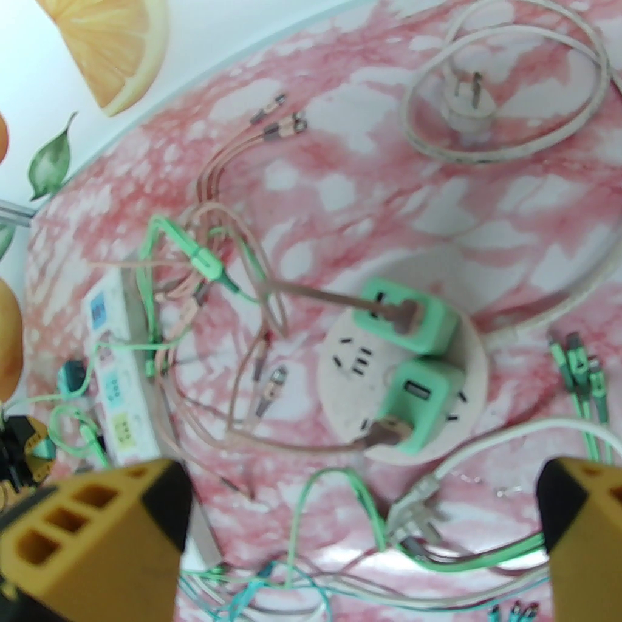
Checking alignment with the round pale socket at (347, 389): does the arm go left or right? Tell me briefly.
Easy: left.
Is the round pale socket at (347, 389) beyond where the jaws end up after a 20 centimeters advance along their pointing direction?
no
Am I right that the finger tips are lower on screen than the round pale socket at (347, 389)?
Yes.
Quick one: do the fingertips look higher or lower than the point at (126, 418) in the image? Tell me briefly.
In the image, the fingertips appear lower than the point at (126, 418).
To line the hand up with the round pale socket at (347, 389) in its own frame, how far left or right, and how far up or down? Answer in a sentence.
Go 1.2 centimeters left and 7.0 centimeters down.
